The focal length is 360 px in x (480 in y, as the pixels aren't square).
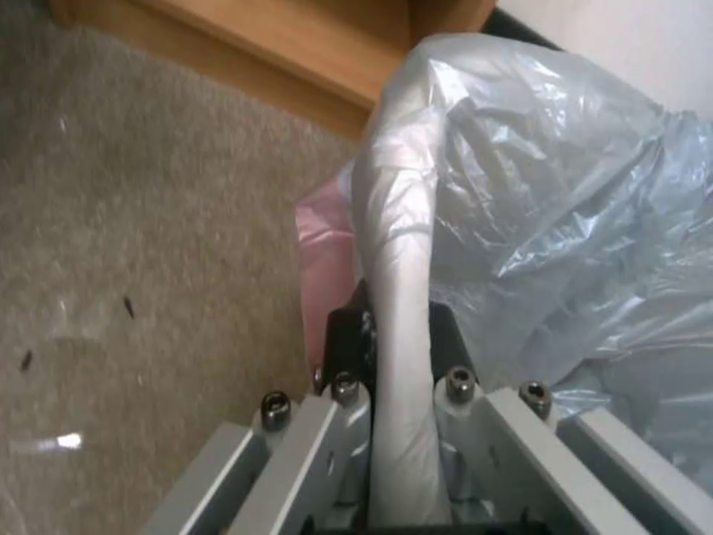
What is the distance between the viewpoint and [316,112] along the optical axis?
462mm

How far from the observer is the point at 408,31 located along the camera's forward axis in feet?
1.662

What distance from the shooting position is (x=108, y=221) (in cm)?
35.1

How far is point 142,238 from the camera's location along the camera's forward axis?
35.9cm

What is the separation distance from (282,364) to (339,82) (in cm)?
24.7

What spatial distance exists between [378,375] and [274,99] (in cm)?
40.7

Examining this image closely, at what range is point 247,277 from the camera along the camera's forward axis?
38.8 cm

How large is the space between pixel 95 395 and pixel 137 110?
0.751 ft

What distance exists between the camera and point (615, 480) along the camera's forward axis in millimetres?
74

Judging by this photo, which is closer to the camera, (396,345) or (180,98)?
(396,345)

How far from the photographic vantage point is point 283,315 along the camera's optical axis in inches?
15.37

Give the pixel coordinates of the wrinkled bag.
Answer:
(549,192)

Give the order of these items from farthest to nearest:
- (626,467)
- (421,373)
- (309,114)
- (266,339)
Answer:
(309,114) → (266,339) → (421,373) → (626,467)

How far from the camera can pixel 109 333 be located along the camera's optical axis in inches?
12.70

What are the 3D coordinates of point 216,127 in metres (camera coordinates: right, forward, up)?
(-0.164, 0.422, 0.129)

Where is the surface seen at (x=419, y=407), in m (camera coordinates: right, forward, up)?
(0.017, 0.097, -0.027)

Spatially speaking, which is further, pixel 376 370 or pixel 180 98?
pixel 180 98

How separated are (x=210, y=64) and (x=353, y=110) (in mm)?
173
